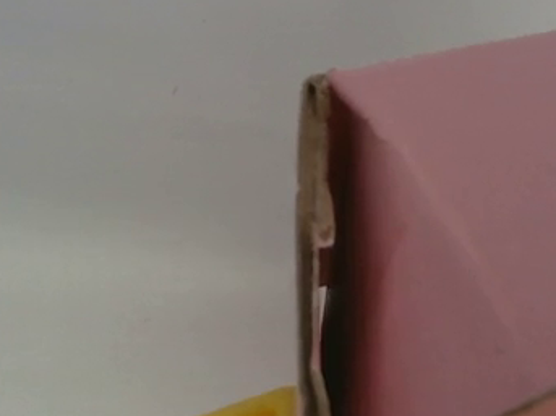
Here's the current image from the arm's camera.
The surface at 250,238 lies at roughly 10.4 in from the camera.
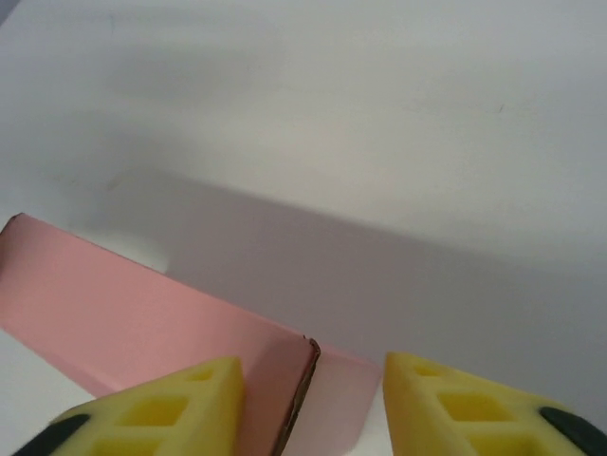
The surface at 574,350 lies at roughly 6.2 in from the camera.
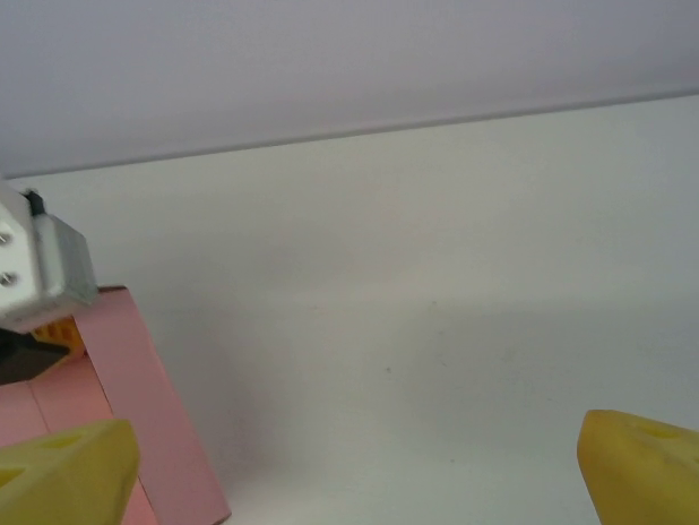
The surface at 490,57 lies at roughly 19.5 in from the camera.
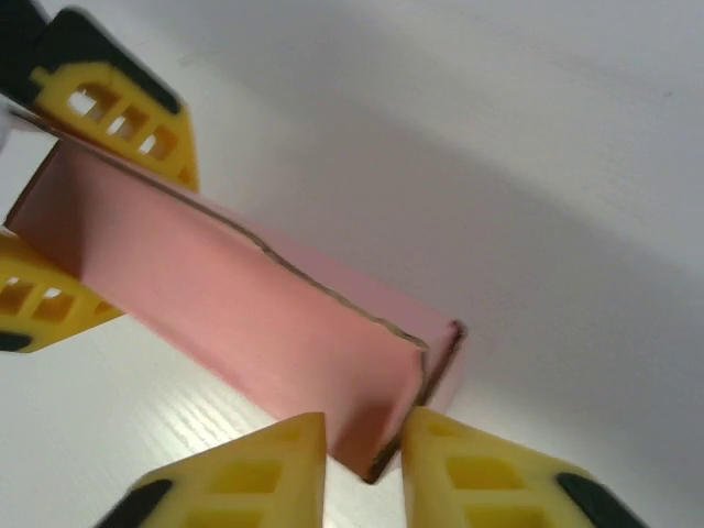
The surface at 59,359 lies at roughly 9.8 in from the camera.
